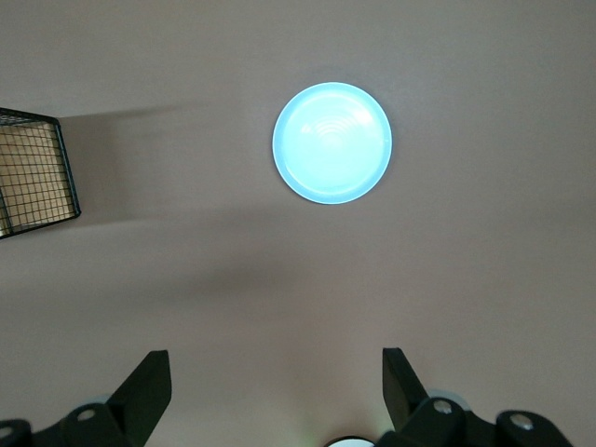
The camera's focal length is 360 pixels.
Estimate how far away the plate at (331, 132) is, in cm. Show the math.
Physical size: about 18.7 cm
Edges: (332, 82), (332, 203)
Size in pixels = 203 - 82 = 121 px
Depth = focal length * physical size / size in pixels = 360 * 18.7 / 121 = 55.6 cm
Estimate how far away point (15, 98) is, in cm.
55.4
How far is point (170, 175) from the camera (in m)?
0.580
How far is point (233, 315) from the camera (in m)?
0.627
